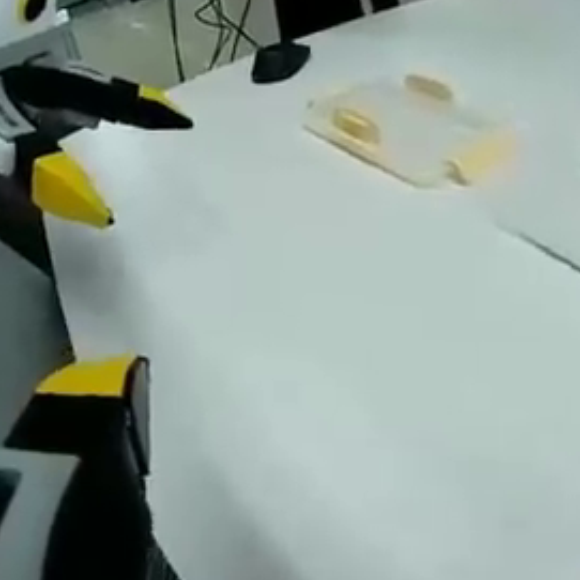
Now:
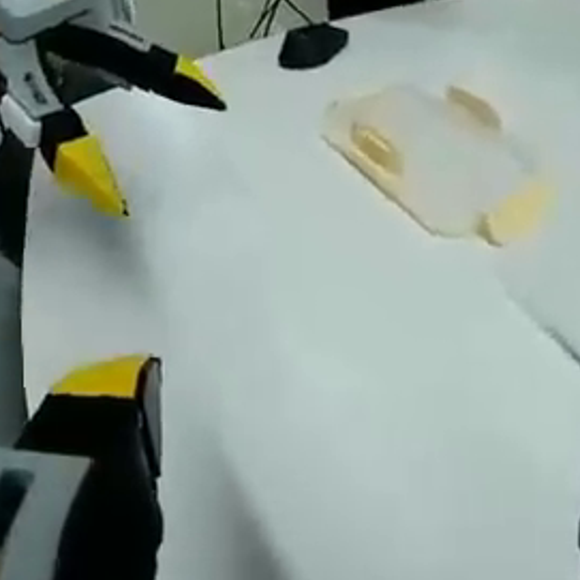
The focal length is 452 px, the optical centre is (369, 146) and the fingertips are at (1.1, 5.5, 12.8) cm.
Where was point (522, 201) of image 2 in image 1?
[484, 151]
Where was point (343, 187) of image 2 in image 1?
[327, 164]
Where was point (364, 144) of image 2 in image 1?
[346, 125]
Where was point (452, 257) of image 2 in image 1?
[431, 200]
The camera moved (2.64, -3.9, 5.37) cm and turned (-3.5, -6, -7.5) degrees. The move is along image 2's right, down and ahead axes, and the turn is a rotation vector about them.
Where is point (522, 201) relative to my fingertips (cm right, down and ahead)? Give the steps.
Same point in image 1: (484, 151)
Lens distortion: small
With the camera's turn undone = (484, 151) rotated by (3.5, 6, 7.5) degrees = (536, 142)
Shift in y = 142 − 201 = -59 px
Pixels from centre = 142 − 146 = -4 px
Depth = (focal length × move down − pixels from centre × move ahead) / shift = (452 × (-3.9) − (-4) × 5.37) / (-59) = (-1762.8 − (-21.48)) / (-59) = -1741.32 / (-59) = 29.5 cm
Right of the camera ≈ 10.5 cm
Down from the camera ≈ 3.8 cm
From the fingertips = (right, down, depth) − fingertips = (10.5, 3.8, 29.5) − (1.1, 5.5, 12.8) = (9.4, -1.7, 16.7) cm
Between the fingers? no
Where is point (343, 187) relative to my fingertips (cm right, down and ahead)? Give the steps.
Same point in image 1: (327, 164)
Lens distortion: small
With the camera's turn undone = (327, 164) rotated by (3.5, 6, 7.5) degrees = (374, 134)
Shift in y = 134 − 187 = -53 px
Pixels from centre = 134 − 146 = -12 px
Depth = (focal length × move down − pixels from centre × move ahead) / shift = (452 × (-3.9) − (-12) × 5.37) / (-53) = (-1762.8 − (-64.44)) / (-53) = -1698.36 / (-53) = 32.0 cm
Right of the camera = (x − centre x) × depth / focal length = (343 − 369) × 32.0 / 452 = -1.8 cm
Down from the camera = (y − centre y) × depth / focal length = (187 − 146) × 32.0 / 452 = 2.9 cm
From the fingertips = (right, down, depth) − fingertips = (-1.8, 2.9, 32.0) − (1.1, 5.5, 12.8) = (-2.9, -2.6, 19.2) cm
Between the fingers? no
